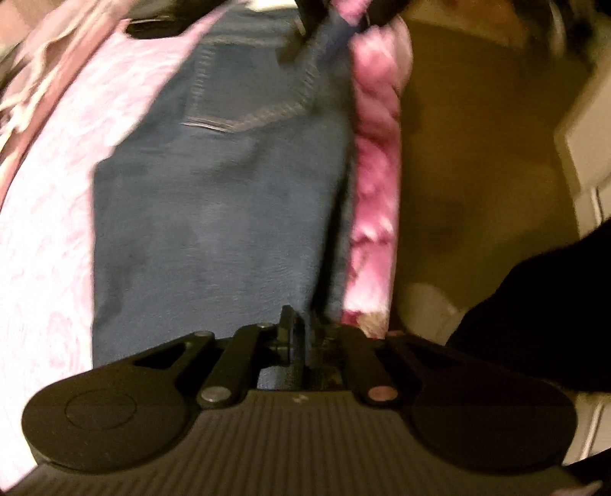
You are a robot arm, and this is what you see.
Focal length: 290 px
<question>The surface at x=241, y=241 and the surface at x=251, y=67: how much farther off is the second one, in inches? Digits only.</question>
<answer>2.2</answer>
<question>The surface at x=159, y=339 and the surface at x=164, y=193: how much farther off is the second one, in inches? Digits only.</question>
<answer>1.4</answer>
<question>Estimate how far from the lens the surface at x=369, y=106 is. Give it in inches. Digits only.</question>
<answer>9.8</answer>
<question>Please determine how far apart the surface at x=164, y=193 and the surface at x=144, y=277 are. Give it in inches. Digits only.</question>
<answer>3.2</answer>
